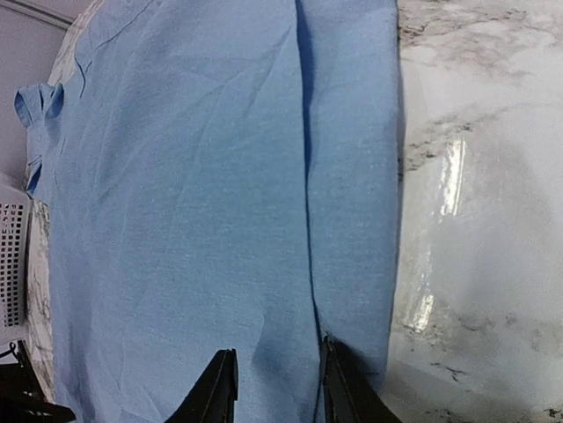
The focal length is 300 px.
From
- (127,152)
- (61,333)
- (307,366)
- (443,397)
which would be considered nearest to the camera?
(443,397)

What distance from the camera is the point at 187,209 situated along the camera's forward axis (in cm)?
13.9

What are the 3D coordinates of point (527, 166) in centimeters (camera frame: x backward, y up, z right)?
(-6.8, 1.3, 7.5)

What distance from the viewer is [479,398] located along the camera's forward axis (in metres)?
0.07

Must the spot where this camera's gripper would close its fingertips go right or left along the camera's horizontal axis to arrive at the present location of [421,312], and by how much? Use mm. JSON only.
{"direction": "right", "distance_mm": 44}

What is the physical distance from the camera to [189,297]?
0.13 meters

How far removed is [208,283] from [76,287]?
7.08 inches

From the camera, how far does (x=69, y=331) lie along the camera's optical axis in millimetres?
235

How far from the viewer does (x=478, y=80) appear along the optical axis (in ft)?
0.26

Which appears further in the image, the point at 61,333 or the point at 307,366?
the point at 61,333

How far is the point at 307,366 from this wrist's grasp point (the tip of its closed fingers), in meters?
0.01

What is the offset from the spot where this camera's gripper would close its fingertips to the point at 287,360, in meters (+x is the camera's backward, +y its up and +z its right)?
(-0.008, -0.004, 0.004)

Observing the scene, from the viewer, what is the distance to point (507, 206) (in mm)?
71

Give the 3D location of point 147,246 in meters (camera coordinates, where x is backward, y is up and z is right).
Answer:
(-0.156, -0.020, -0.070)

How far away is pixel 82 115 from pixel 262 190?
0.27m

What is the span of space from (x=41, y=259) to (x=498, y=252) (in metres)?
0.47

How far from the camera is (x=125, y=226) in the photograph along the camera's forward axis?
17.3 cm

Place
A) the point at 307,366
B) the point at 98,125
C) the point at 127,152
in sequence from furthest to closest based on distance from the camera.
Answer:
the point at 98,125 > the point at 127,152 > the point at 307,366

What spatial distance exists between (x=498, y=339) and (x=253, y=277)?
0.09 metres

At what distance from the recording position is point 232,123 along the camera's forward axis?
0.13m

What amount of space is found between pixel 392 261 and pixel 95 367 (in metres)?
0.24

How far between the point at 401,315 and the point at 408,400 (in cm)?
3.0

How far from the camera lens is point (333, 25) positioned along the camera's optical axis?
0.11 meters

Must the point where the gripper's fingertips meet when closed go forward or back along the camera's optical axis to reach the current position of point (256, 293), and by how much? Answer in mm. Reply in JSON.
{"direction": "forward", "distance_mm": 20}

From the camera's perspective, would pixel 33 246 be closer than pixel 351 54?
No

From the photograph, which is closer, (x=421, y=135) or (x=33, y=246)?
(x=421, y=135)

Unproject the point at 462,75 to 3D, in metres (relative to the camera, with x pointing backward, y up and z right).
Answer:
(-0.081, 0.045, 0.063)
